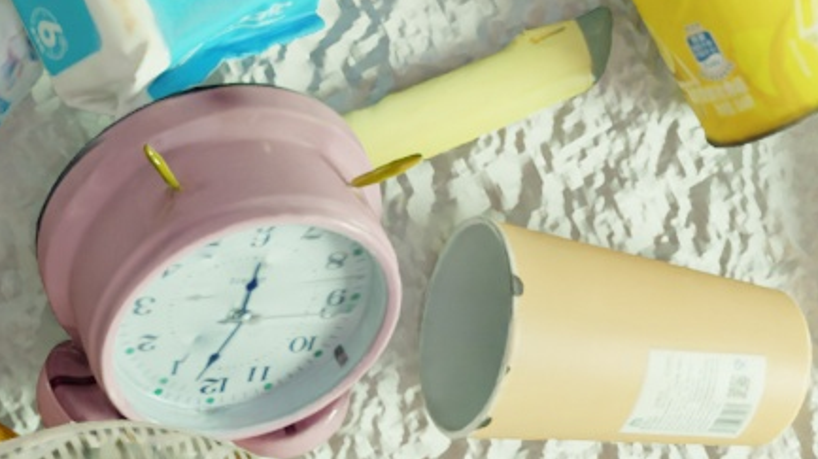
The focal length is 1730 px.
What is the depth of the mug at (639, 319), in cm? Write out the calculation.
Edges: (419, 321), (812, 363)
Physical span ≈ 14.0 cm
Span in pixels = sqrt((812 - 419)^2 + (363 - 321)^2) = 395 px
Depth = focal length * physical span / span in pixels = 1730 * 14.0 / 395 = 61.3 cm
